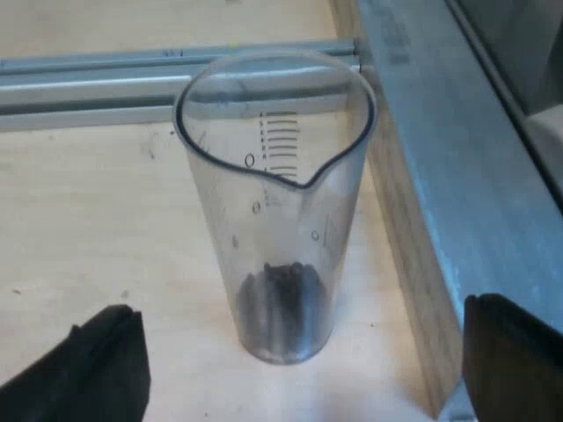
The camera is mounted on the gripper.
Let me know the depth of the wooden desk at x=88, y=229.
257 millimetres
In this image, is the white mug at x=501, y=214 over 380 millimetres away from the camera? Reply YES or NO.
Not in this picture
